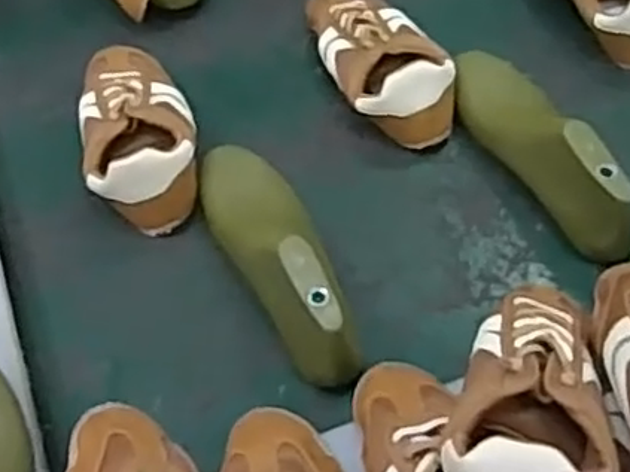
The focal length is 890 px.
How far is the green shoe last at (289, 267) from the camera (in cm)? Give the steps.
Opposite edges: (212, 148), (355, 379)
Actual span ≈ 23.0 cm
Apparent span = √((355 − 212)² + (379 − 148)²) = 272 px
Distance from the camera = focal length × actual span / apparent span = 890 × 23.0 / 272 = 75.3 cm
